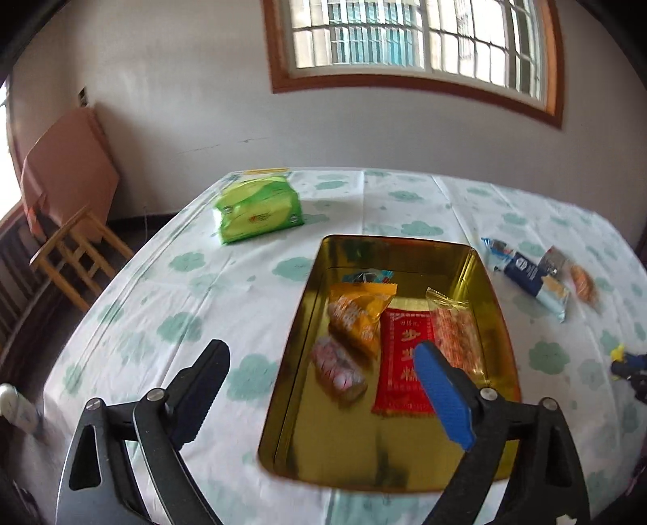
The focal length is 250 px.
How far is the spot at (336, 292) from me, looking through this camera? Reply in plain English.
I'd say 23.2 centimeters.
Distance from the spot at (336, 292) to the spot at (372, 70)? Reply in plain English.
They're about 119.9 centimeters apart.
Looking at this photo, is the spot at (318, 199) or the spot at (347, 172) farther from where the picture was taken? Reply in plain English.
The spot at (347, 172) is more distant.
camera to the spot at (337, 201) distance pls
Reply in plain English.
I'd estimate 44.4 centimeters.
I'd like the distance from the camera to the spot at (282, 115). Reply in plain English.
It's roughly 106.6 centimeters from the lens.
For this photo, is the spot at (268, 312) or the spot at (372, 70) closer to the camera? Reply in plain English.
Going with the spot at (268, 312).
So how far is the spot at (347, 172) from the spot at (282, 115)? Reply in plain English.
Around 80.6 centimeters.
